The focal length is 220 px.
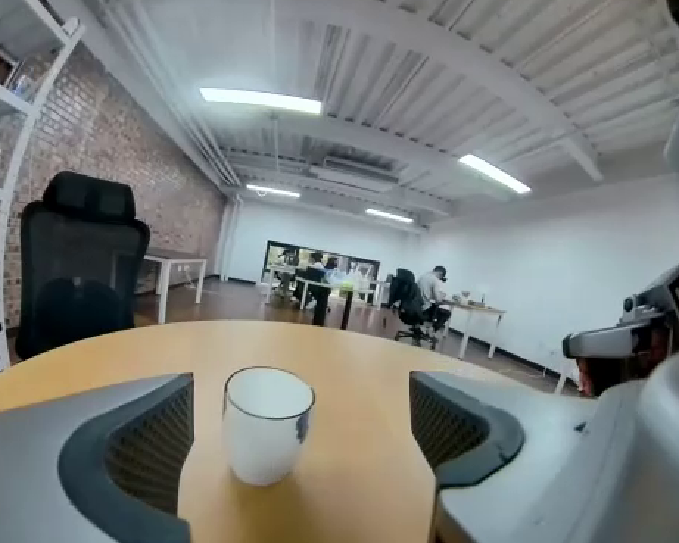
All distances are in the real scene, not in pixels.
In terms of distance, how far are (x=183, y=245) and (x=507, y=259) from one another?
5236 millimetres

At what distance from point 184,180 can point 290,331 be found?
343.6cm

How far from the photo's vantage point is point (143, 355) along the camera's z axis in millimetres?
255

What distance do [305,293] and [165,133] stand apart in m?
3.142

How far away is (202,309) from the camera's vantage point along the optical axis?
241.6cm

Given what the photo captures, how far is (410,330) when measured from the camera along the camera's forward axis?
126.23 inches

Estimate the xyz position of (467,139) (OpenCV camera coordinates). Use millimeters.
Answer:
(1644, -1608, 2403)

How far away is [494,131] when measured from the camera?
212.4 cm

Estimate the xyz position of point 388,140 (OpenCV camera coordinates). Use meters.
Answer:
(0.661, -1.655, 2.605)

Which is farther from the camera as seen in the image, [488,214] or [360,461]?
[488,214]

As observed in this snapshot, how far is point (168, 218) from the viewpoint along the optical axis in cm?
248.5

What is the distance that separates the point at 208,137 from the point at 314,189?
2.561 meters

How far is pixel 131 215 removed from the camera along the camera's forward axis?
55.9 centimetres

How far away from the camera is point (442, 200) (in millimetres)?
4497

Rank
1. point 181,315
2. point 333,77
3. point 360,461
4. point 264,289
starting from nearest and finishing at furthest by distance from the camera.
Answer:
1. point 360,461
2. point 333,77
3. point 181,315
4. point 264,289

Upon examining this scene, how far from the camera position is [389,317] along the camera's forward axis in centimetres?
438.5

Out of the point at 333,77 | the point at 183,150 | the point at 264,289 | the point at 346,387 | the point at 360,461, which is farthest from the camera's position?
the point at 264,289

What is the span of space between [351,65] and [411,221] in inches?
143.98

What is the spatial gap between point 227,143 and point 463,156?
3.498 meters

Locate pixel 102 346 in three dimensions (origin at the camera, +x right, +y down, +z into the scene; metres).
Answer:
(-0.358, 0.124, 0.220)

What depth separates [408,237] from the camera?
205.52 inches

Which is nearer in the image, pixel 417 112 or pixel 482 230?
pixel 417 112

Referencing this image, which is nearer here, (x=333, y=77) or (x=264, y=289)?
(x=333, y=77)
